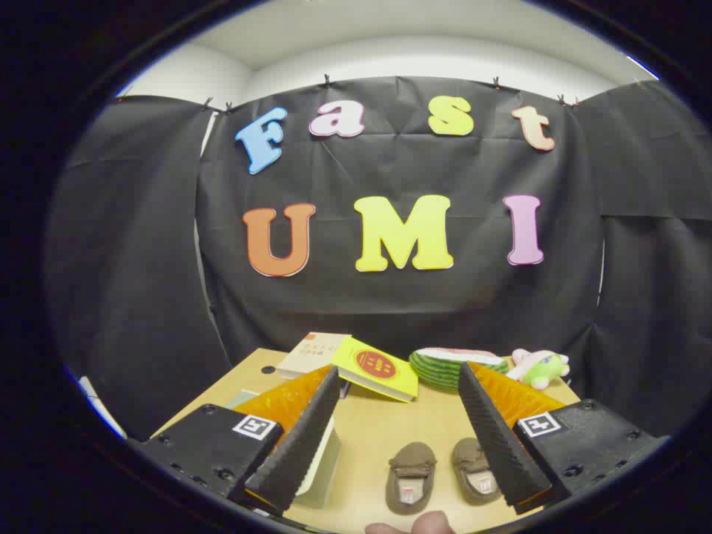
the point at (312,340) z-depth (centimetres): 76.8
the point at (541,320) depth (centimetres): 74.6
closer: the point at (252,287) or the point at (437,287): point at (437,287)
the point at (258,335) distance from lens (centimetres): 99.9
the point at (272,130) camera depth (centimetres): 89.8
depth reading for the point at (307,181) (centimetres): 90.0
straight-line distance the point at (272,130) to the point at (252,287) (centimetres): 80.2
